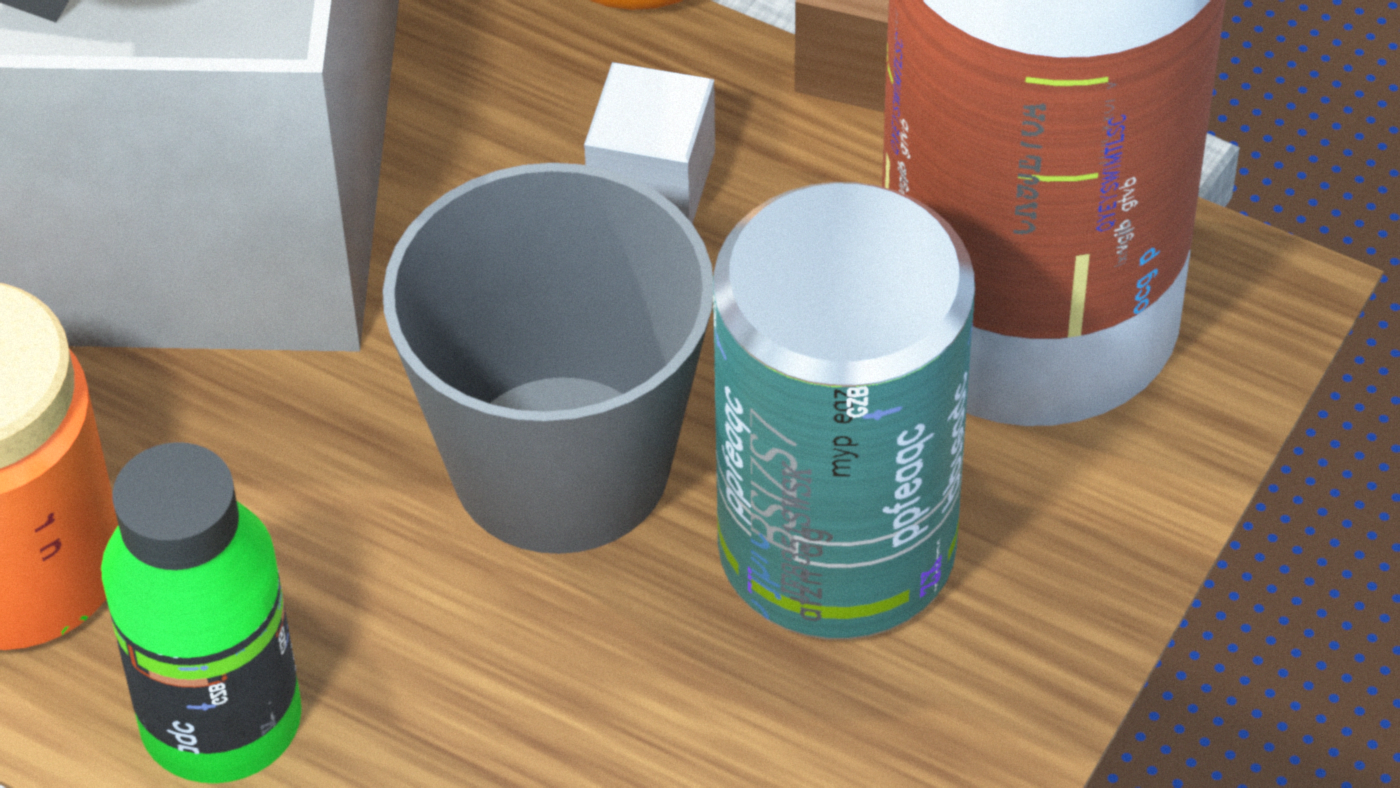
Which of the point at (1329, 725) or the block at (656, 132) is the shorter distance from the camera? block at (656, 132)
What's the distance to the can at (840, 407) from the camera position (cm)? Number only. 95.4
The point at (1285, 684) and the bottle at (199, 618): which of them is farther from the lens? point at (1285, 684)
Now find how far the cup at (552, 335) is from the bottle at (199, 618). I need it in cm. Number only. 16.6
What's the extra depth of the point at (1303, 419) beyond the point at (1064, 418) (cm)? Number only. 109.5
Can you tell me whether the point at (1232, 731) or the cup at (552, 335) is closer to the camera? cup at (552, 335)
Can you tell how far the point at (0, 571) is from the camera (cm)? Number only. 100.8
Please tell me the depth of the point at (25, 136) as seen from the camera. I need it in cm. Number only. 103.4
